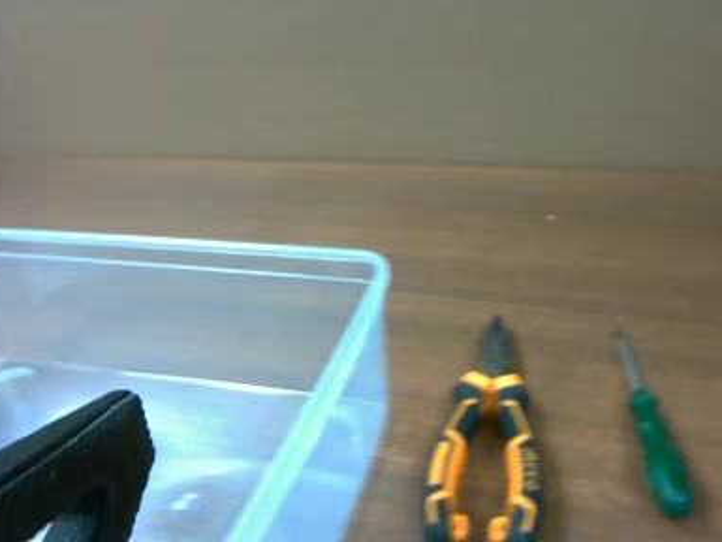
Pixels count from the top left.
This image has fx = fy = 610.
1. Suppose the orange-and-black pliers at pixel (487, 392) stays put and the green screwdriver at pixel (664, 458) gets nudged away from it. Seen from the camera, does the green screwdriver at pixel (664, 458) slide right or left?
a: right
b: left
a: right
2. Which of the green screwdriver at pixel (664, 458) or the orange-and-black pliers at pixel (487, 392) could be slid left, as the camera sees it, without getting any closer to the other?
a: the orange-and-black pliers
b: the green screwdriver
a: the orange-and-black pliers
